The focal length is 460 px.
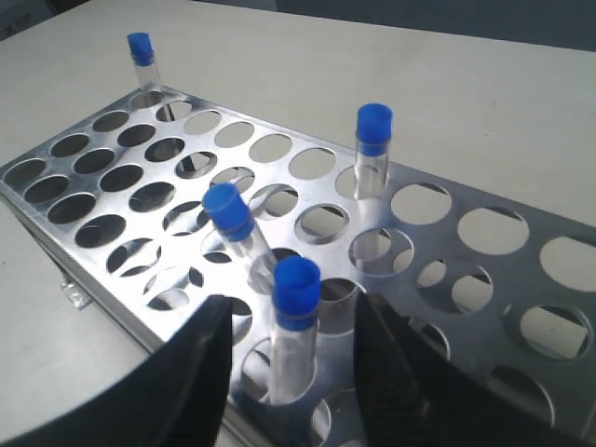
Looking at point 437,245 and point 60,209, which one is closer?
point 437,245

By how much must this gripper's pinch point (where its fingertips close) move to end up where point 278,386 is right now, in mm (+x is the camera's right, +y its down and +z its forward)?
(-4, 18, 6)

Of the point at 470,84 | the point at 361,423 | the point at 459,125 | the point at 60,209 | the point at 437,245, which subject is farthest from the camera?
the point at 470,84

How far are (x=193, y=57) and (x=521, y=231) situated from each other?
0.407 m

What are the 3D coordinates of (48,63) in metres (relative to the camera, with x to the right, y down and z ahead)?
(-0.321, -0.181, 0.600)

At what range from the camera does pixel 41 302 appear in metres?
0.286

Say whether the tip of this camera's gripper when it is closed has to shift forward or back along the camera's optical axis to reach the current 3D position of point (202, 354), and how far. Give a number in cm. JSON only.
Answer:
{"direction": "back", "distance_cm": 3.4}

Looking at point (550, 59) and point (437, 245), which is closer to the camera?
point (437, 245)

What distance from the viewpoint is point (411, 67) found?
0.415m

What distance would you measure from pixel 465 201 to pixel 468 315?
47mm

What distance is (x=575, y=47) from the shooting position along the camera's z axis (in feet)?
2.124

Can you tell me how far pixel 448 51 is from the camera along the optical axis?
0.422 metres

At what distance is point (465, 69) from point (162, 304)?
13.28 inches

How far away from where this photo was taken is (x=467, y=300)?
9.01 inches

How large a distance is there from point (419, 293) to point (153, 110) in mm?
190

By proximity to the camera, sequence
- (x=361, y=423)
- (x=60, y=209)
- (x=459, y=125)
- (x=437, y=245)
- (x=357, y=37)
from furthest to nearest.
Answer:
(x=357, y=37), (x=459, y=125), (x=60, y=209), (x=437, y=245), (x=361, y=423)

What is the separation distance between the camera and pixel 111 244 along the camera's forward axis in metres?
0.185

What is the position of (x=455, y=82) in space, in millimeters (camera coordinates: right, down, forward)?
(132, -100, 382)

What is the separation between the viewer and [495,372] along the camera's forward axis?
120 mm

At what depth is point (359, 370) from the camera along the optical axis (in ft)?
0.365

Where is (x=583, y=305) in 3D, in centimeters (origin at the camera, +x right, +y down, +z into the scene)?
(7.8, 2.8, 12.7)

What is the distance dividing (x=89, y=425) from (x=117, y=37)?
65.0cm

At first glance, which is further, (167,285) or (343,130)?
(343,130)

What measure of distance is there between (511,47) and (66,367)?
414 millimetres

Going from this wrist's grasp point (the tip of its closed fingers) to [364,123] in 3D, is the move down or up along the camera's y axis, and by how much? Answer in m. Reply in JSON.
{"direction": "up", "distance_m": 0.059}

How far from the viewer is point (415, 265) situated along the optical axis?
0.148 meters

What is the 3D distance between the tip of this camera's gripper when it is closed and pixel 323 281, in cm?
3.5
